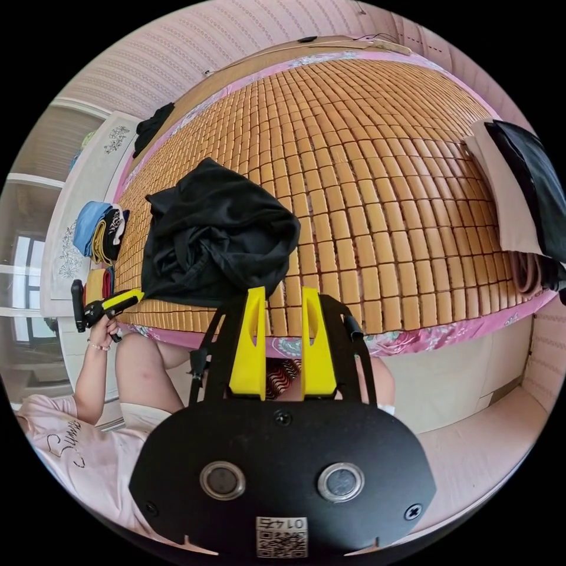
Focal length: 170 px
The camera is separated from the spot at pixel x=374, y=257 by 16 centimeters.
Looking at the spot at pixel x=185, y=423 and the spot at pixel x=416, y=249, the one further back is the spot at pixel x=416, y=249.
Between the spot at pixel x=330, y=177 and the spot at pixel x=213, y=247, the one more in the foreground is the spot at pixel x=330, y=177.
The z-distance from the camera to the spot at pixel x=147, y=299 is 32 centimeters.
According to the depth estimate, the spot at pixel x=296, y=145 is 20 centimeters from the camera.
